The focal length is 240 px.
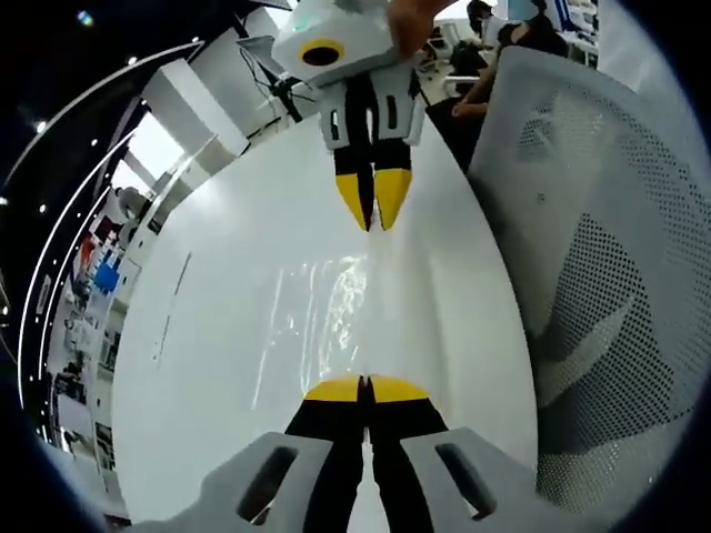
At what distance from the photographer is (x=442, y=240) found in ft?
0.705

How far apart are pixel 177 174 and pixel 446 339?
3.810 meters

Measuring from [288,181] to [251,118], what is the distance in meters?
4.433

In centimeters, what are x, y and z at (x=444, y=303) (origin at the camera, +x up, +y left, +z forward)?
(-2.9, -6.8, 18.4)

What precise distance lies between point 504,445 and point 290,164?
21.48 inches

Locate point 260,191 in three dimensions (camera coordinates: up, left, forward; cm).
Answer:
(15.9, 21.2, 44.1)

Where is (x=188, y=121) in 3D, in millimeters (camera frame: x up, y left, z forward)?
(2696, 3211, 2799)

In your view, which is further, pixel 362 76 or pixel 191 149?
pixel 191 149

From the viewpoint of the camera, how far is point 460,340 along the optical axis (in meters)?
0.163

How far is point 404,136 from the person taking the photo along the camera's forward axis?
0.141 meters

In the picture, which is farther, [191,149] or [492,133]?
[191,149]

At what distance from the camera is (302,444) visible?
0.054 metres

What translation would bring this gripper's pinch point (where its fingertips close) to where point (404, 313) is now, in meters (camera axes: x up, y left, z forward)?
(0.012, -0.038, 0.069)

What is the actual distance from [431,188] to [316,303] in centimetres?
18.3

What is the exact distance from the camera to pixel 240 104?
10.262 feet

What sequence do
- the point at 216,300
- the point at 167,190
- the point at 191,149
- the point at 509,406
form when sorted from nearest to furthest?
the point at 509,406 < the point at 216,300 < the point at 167,190 < the point at 191,149

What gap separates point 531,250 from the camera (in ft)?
0.534

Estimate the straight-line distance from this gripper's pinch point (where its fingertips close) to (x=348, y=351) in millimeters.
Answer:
75

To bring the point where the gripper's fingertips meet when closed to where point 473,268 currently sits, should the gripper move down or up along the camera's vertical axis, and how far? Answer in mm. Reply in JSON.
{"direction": "up", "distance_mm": 50}

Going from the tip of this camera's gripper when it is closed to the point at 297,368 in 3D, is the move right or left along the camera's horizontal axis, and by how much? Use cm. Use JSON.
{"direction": "left", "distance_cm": 6.0}

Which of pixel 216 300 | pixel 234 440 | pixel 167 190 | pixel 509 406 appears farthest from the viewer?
pixel 167 190

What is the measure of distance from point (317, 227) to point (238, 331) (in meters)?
0.170

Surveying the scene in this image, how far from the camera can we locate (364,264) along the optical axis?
23.6 centimetres

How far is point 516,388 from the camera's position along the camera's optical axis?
126mm

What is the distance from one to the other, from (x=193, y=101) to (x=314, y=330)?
15.114 feet

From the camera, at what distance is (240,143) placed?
3.424 m
